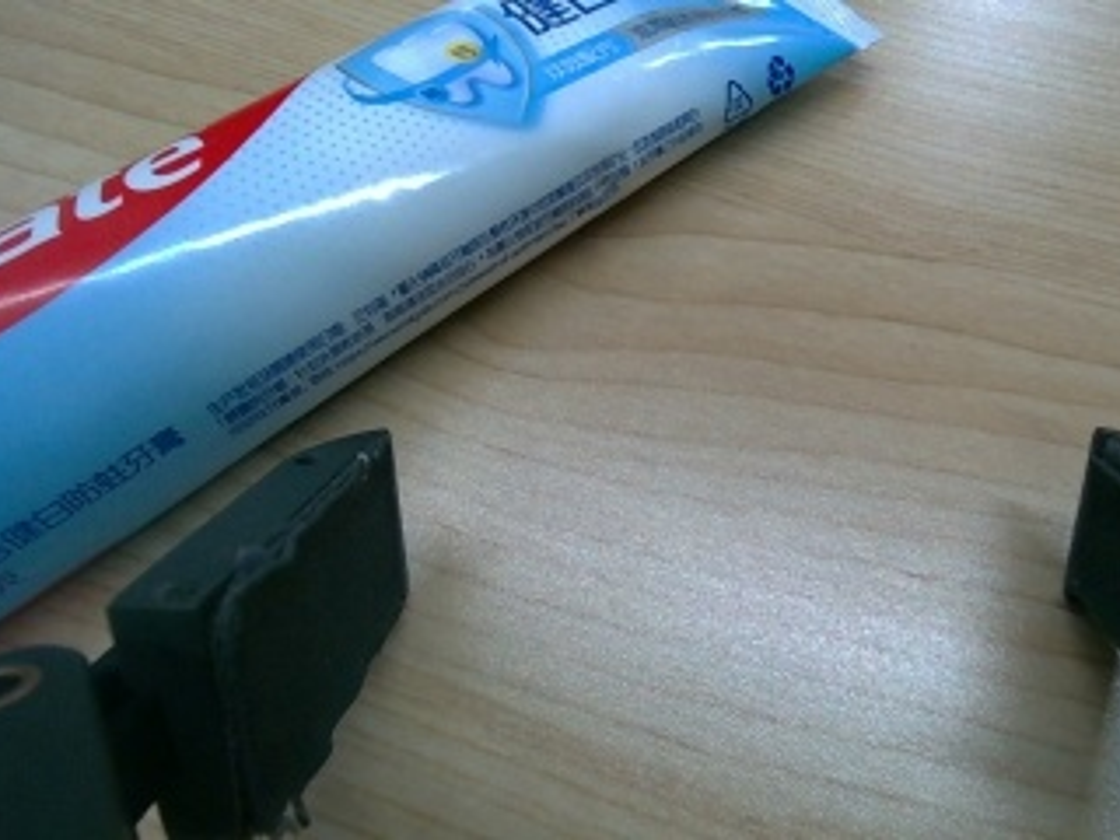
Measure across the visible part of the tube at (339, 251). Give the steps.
True span ≈ 3.9 cm
Edges: (243, 106), (401, 345)
Span in pixels = √((401 - 243)² + (345 - 106)²) = 287 px
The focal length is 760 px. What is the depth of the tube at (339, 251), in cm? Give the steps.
Distance = focal length · true span / span in pixels = 760 · 3.9 / 287 = 10.3 cm
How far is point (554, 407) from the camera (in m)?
0.115
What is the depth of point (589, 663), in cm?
9.9
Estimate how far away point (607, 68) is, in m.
0.119
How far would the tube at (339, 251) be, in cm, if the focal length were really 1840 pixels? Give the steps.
Distance = focal length · true span / span in pixels = 1840 · 3.9 / 287 = 25.0 cm
